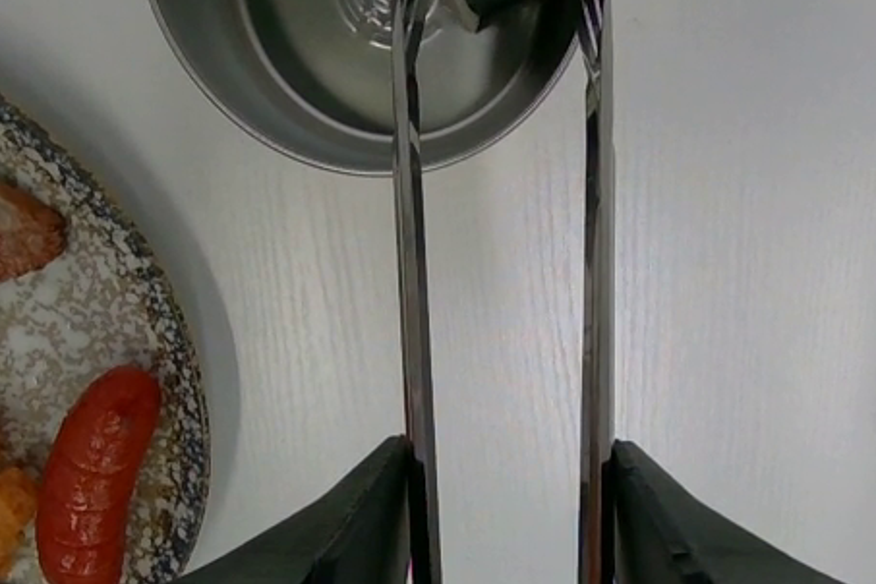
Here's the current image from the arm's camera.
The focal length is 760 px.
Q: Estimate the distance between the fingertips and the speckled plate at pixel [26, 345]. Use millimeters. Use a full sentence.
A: The Euclidean distance from the gripper fingertips to the speckled plate at pixel [26, 345] is 211 millimeters.
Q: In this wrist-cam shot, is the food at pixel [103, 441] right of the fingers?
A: No.
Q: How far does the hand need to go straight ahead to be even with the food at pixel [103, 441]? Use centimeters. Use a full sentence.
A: The forward distance from the fingertips along the tool axis to the food at pixel [103, 441] is 5.8 centimeters.
